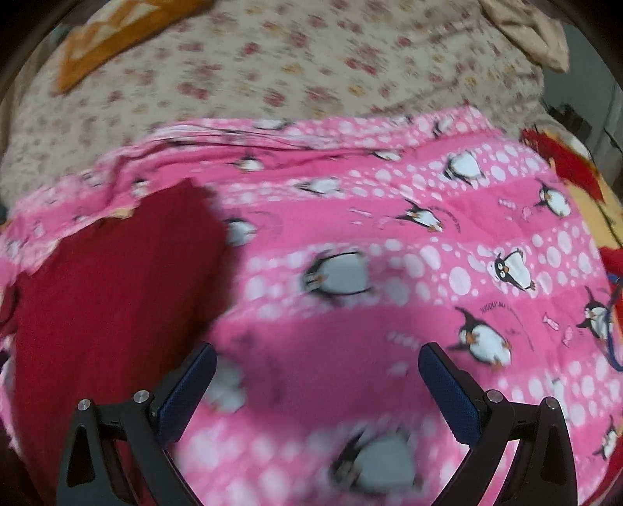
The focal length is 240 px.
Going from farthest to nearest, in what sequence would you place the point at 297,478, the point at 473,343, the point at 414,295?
the point at 414,295 > the point at 473,343 > the point at 297,478

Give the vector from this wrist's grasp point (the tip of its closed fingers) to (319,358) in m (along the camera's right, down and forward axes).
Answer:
(0.002, 0.014, 0.011)

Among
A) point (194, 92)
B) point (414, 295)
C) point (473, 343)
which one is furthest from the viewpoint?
point (194, 92)

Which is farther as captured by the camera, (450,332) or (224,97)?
(224,97)

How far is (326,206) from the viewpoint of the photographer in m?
0.238

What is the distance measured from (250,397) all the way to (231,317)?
2.35 inches

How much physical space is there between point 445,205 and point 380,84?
8.51 inches

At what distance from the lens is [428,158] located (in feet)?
0.844

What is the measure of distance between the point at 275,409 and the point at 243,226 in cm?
16.7

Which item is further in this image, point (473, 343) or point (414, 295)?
point (414, 295)

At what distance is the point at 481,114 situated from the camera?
0.823 feet

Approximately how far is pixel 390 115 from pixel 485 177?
0.527 feet

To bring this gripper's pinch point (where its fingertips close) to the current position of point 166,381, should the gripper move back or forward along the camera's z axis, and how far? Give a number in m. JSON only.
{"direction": "back", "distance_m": 0.056}

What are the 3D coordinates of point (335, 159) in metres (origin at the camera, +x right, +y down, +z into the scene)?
(0.028, -0.153, 0.288)

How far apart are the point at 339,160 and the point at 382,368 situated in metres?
0.258

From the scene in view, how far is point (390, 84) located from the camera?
0.859 ft

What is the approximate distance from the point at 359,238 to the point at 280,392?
137 mm

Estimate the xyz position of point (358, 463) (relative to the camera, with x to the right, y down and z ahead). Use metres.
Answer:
(0.025, 0.104, 0.102)

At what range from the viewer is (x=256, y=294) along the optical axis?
17.4 cm

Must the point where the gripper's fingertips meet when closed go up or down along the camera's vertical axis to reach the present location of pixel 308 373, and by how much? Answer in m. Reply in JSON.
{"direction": "down", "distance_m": 0.022}

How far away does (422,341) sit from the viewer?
0.139 metres

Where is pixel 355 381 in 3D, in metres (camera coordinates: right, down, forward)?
(0.024, 0.062, 0.129)

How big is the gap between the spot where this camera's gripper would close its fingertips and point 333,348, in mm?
20

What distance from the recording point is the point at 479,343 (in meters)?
0.129

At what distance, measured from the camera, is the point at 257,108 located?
0.270 meters

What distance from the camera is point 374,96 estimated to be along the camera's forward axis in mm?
270
